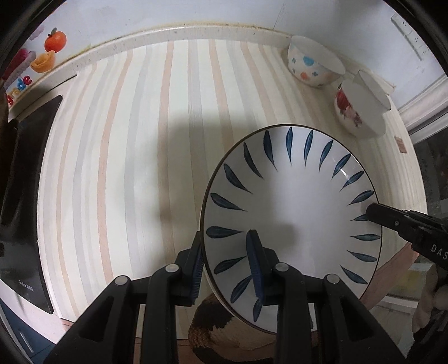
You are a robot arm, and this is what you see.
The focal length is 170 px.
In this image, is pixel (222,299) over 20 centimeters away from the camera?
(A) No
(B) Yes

A

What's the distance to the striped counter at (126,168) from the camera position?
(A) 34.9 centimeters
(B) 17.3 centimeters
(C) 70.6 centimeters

B

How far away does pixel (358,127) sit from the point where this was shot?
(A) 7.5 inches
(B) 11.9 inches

A

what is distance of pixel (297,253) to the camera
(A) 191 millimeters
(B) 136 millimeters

B

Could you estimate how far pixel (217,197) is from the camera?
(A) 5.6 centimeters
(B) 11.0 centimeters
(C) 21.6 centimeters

B

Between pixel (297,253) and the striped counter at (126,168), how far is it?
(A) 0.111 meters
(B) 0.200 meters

B

